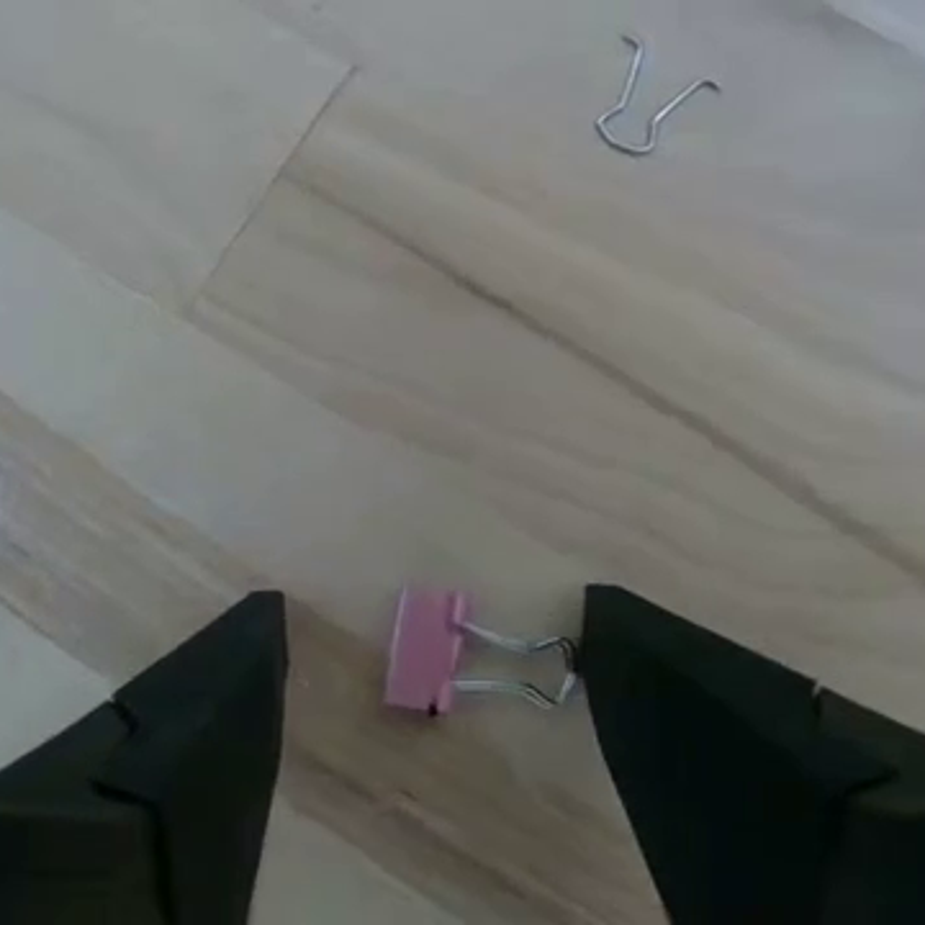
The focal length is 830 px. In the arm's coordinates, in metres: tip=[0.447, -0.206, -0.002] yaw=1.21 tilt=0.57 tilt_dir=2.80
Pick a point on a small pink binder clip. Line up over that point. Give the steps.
Small pink binder clip: at (425, 651)
Where the gripper would land: (425, 616)
Offset right in the image ≈ 0.000 m
Offset up in the image ≈ -0.004 m
Image right, in the arm's axes = (cos(yaw), sin(yaw)) = (cos(1.21), sin(1.21)) = (0.353, 0.936)
Image up, in the arm's axes = (-sin(yaw), cos(yaw)) = (-0.936, 0.353)
Move = offset right × image right + offset up × image up = 0.000 × (0.353, 0.936) + (-0.004) × (-0.936, 0.353) = (0.004, -0.001) m
Target = tip + move = (0.447, -0.206) + (0.004, -0.001) = (0.451, -0.207) m
Length of the move = √(0.004² + (-0.001)²) = 0.004 m
Lined up before the move (within 0.02 m)? 0.004 < 0.02, so yes
